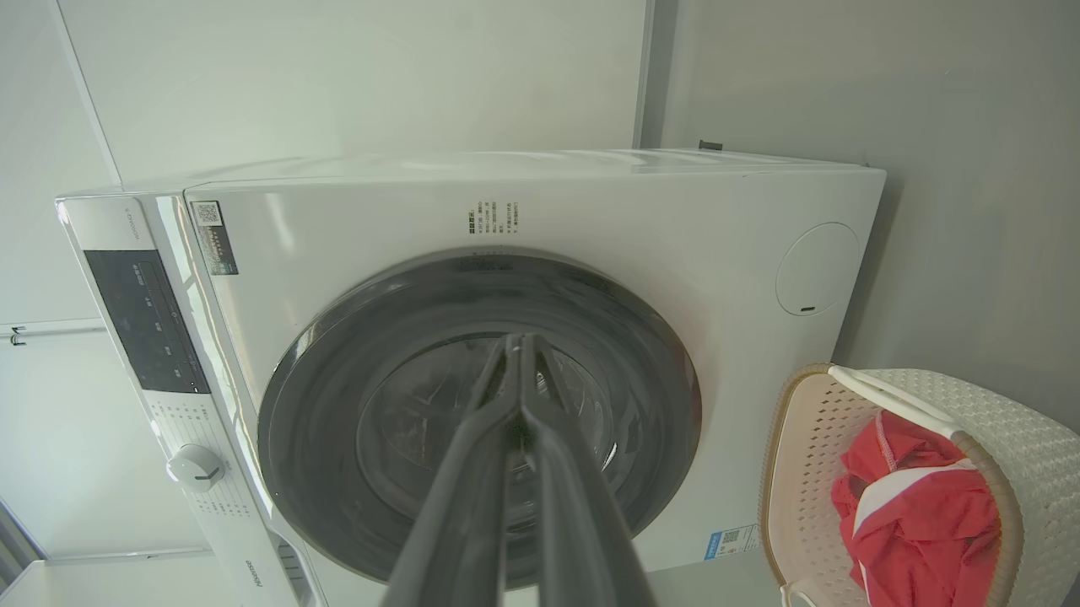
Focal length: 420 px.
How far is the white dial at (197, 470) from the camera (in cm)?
48.9
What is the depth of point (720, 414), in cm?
53.3
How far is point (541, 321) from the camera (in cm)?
42.4
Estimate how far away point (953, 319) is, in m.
0.402
